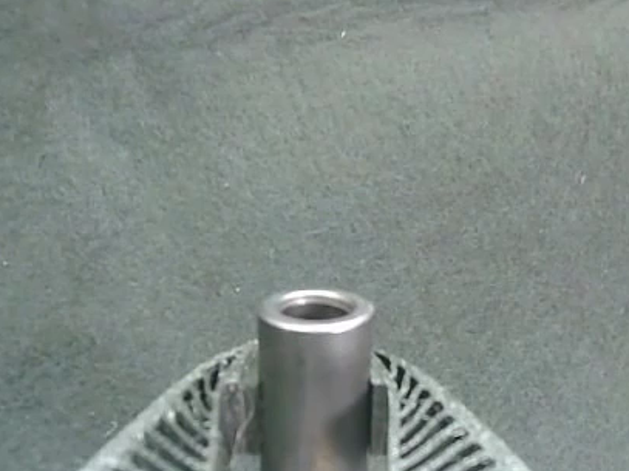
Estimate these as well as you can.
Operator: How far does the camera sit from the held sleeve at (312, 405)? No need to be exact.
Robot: Roughly 12 centimeters.
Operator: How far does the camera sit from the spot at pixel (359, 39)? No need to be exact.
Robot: Roughly 23 centimeters.
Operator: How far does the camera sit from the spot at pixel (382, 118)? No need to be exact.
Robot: Roughly 22 centimeters.
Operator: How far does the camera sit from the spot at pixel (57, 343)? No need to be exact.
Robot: Roughly 17 centimeters.
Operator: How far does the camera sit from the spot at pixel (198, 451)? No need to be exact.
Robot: Roughly 10 centimeters.
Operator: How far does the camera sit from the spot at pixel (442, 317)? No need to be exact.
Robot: Roughly 20 centimeters.
